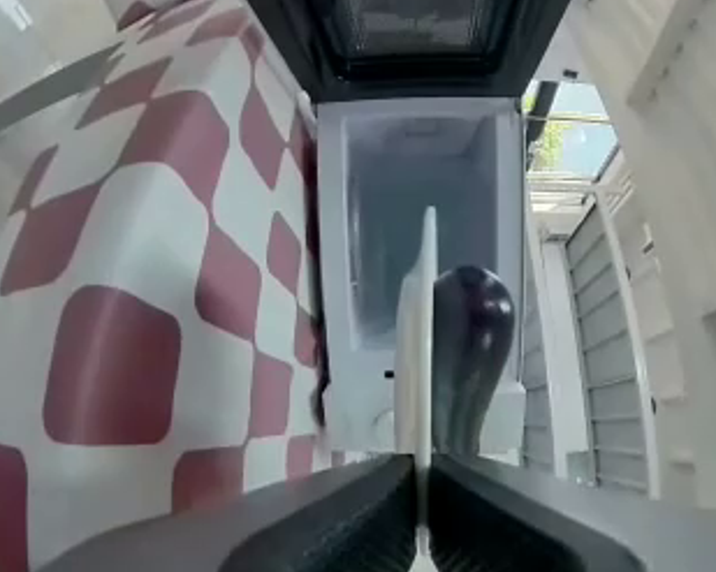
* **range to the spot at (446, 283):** 0.129 m.
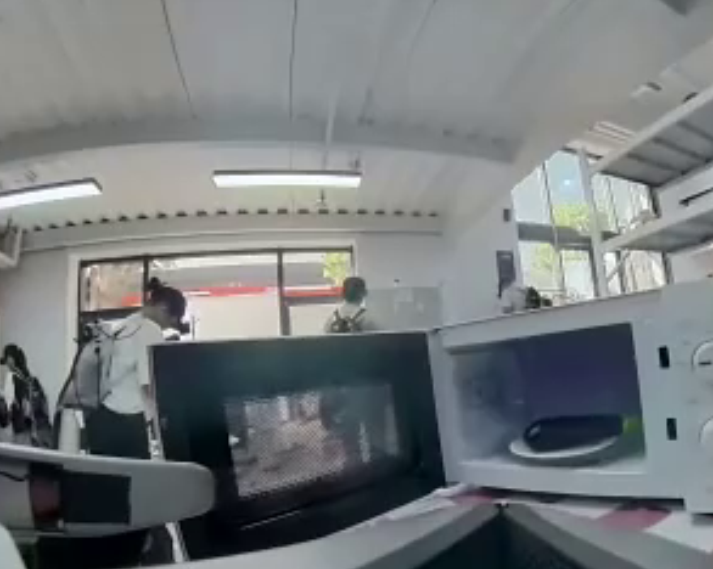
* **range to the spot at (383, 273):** 4.621 m.
